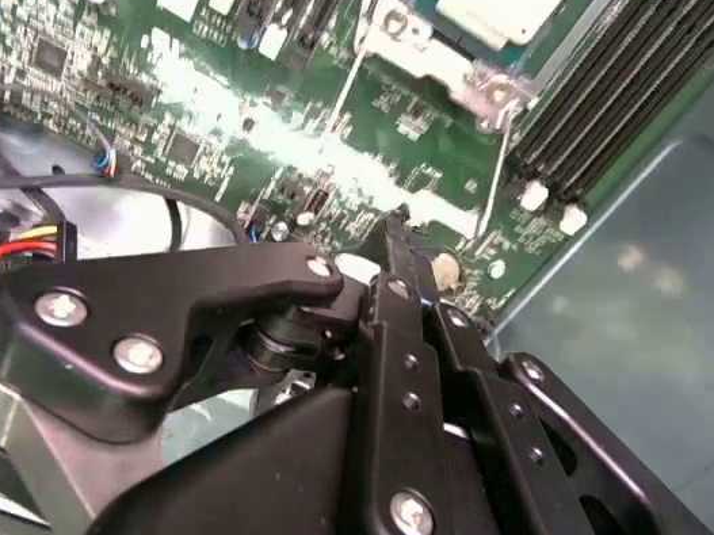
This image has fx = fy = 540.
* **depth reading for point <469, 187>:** 22.9 cm.
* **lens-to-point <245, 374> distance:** 10.7 cm.
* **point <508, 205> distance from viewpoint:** 23.3 cm.
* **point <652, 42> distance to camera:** 19.5 cm.
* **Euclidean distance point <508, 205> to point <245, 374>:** 16.1 cm.
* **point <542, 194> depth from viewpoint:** 21.1 cm.
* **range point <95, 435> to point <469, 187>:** 19.0 cm.
